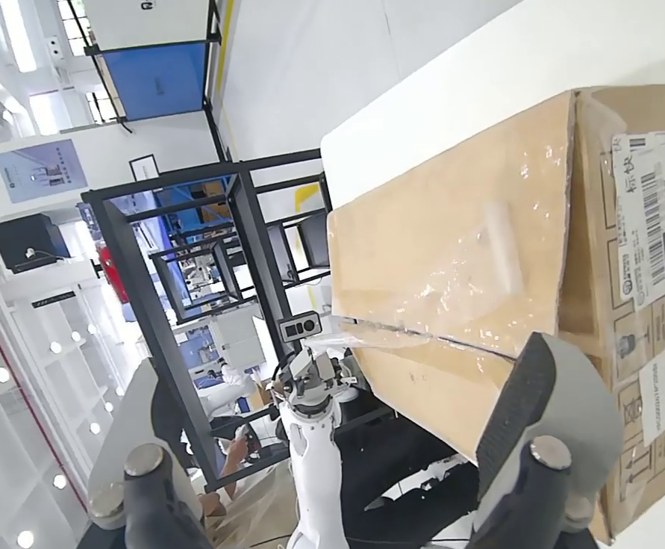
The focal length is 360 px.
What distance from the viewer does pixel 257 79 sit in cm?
296.2

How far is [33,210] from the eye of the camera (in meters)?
3.520

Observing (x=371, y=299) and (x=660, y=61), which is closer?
(x=660, y=61)

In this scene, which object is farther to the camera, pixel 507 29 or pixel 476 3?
pixel 476 3

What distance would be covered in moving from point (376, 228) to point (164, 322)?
861mm

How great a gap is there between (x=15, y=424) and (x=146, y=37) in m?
4.663

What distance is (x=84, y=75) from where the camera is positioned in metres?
4.395

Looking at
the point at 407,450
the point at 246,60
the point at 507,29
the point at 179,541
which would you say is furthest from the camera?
the point at 246,60

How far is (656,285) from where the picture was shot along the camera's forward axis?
174 mm

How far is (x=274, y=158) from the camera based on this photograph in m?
0.960

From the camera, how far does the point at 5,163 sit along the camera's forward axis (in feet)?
11.335

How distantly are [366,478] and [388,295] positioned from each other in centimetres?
82.4

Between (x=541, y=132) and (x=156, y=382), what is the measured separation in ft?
0.573

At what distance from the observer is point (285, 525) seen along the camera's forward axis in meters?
0.860

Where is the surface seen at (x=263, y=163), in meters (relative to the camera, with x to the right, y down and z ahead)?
(-0.178, -0.261, 0.947)

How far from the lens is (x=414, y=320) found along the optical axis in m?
0.297

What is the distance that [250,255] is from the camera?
122.7 cm

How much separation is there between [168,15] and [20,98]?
9.494ft

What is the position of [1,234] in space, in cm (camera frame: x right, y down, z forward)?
(-298.8, -35.1, 333.7)

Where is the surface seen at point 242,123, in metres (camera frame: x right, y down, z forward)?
(-0.895, -1.406, 3.710)

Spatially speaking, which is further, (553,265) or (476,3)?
(476,3)

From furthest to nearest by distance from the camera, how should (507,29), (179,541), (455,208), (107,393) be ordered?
(107,393)
(507,29)
(455,208)
(179,541)

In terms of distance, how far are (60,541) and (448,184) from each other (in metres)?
6.088
